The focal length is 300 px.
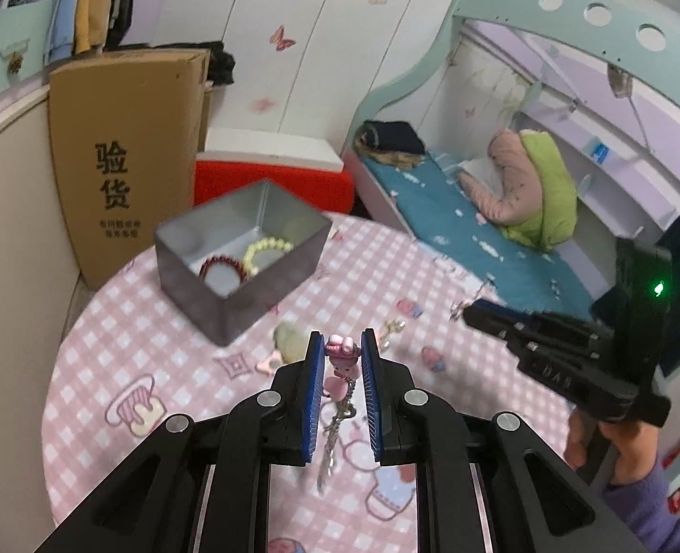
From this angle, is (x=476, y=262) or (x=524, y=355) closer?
(x=524, y=355)

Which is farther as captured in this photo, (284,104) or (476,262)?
(284,104)

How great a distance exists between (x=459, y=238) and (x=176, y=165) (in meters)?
1.049

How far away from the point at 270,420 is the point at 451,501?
0.048 m

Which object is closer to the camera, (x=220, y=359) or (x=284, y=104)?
(x=220, y=359)

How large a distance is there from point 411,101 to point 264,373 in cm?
171.3

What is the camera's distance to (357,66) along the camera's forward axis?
124.8cm

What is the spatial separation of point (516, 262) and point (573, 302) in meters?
0.433

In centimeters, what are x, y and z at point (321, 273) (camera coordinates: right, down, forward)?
(-2.0, -0.3, 33.2)

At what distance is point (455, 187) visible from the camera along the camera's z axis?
1.565m

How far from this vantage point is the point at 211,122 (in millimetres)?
1248

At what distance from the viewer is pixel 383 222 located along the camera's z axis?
4.122 feet

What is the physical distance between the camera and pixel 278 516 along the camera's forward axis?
153 millimetres

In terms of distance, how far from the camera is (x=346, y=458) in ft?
0.657

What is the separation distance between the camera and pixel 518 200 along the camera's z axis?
4.139 ft

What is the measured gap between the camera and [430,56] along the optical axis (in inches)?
49.17

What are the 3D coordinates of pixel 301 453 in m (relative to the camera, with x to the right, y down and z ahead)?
(-0.009, 0.042, 0.061)

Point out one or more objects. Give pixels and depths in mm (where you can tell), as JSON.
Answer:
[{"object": "pale yellow bead bracelet", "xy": [266, 251]}, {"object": "red bead bracelet", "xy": [223, 270]}, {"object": "pink charm keychain", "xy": [342, 359], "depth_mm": 124}]
